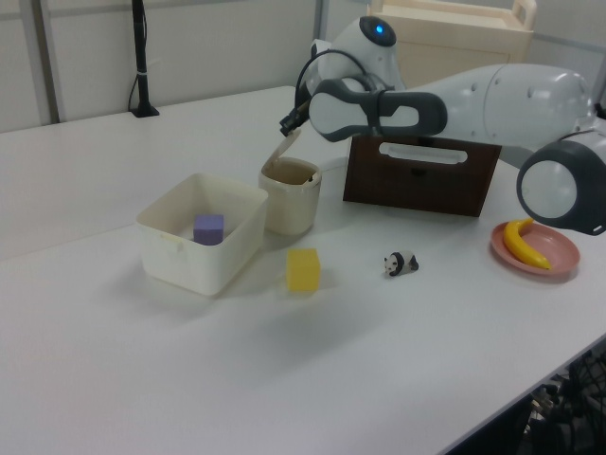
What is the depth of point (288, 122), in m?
1.13
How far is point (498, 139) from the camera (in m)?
0.77
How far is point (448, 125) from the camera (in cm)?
79.9
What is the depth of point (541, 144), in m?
0.74
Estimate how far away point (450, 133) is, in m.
0.81
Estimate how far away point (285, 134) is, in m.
1.22
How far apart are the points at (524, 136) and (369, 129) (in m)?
0.23
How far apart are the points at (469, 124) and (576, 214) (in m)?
0.20
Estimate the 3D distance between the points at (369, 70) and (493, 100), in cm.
27.2
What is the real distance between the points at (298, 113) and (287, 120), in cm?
2.8
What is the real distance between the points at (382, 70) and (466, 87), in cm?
20.1
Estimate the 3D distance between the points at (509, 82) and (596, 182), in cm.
18.0
